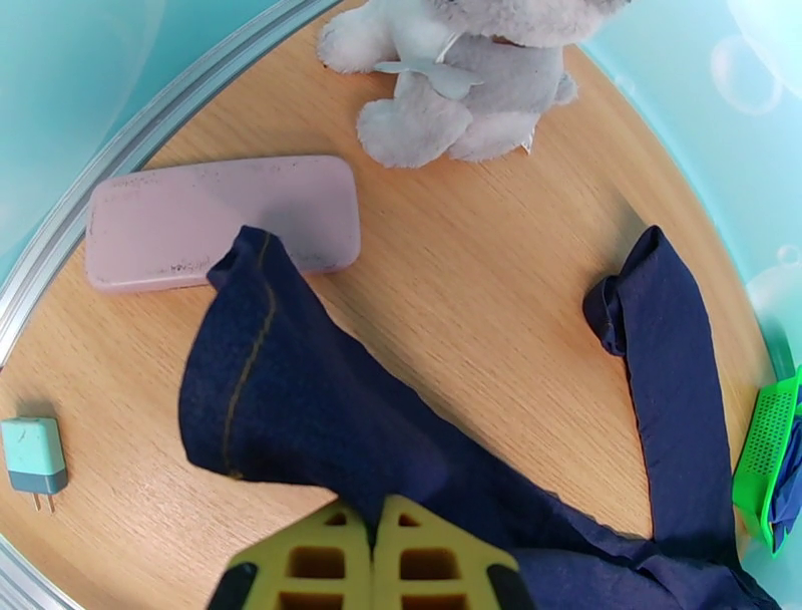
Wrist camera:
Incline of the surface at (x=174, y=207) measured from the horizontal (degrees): 2 degrees
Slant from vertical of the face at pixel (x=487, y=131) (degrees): 18 degrees
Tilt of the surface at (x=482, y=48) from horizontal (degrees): 52 degrees
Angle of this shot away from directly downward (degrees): 21 degrees
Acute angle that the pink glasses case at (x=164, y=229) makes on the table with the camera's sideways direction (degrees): 8 degrees
